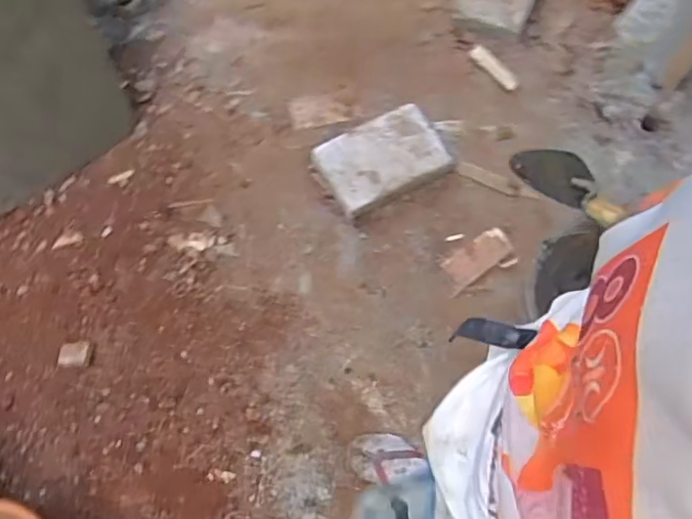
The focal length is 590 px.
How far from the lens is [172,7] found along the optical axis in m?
1.785

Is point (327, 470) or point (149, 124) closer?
point (327, 470)

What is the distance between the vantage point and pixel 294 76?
5.528 feet

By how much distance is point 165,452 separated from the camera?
127.4 cm

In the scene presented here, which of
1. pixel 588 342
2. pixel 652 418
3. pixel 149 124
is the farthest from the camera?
pixel 149 124

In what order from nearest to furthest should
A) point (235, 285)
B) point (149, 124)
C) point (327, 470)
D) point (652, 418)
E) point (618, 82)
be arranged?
point (652, 418), point (327, 470), point (235, 285), point (149, 124), point (618, 82)

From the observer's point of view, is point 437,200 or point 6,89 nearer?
point 6,89

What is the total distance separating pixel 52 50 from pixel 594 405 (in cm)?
152.1

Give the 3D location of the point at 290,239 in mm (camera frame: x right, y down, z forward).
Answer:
(-144, -52, 1519)

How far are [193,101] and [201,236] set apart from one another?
0.430m

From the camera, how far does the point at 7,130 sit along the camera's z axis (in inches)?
53.51

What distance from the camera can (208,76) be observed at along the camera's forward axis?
171.2 centimetres

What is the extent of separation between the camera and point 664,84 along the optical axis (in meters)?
1.677

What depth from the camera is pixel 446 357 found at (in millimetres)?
1428

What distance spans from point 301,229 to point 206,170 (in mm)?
317

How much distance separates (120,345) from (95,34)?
2.867 feet

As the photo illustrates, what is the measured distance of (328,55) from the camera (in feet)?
5.689

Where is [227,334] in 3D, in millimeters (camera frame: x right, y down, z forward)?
(-280, 177, 1390)

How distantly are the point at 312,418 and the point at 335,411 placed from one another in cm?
5.4

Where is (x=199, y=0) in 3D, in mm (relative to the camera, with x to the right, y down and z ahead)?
(-450, -791, 1808)

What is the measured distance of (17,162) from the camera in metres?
1.394

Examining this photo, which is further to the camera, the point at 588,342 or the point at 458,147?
the point at 458,147

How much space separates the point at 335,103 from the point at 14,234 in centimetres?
91.6
